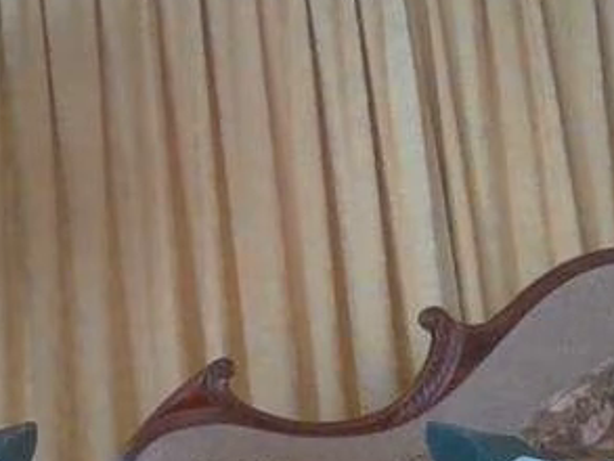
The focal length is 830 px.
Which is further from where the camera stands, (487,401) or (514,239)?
(514,239)

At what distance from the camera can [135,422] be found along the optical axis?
8.267ft

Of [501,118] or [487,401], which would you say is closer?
[487,401]

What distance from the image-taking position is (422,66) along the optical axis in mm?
2789

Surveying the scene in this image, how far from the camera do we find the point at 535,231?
281.9cm

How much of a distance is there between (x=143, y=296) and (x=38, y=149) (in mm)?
583

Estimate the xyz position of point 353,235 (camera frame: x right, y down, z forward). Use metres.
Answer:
(0.139, 0.017, 2.672)

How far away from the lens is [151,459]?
1958mm

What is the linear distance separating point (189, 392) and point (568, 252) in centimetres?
138.1

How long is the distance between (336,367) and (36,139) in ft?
3.960

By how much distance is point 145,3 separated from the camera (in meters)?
2.683

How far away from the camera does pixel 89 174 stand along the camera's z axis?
259.3cm

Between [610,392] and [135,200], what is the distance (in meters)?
1.469

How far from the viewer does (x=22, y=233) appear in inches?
100.06

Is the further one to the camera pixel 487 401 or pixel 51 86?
pixel 51 86

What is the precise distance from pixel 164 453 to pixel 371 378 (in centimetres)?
87.2

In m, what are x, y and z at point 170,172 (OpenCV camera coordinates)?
(-0.440, -0.186, 2.630)

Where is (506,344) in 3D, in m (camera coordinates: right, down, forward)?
(0.497, 0.291, 2.173)

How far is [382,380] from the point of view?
8.654ft

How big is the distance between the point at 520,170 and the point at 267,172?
84.0 cm

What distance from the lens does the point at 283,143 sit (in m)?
2.692
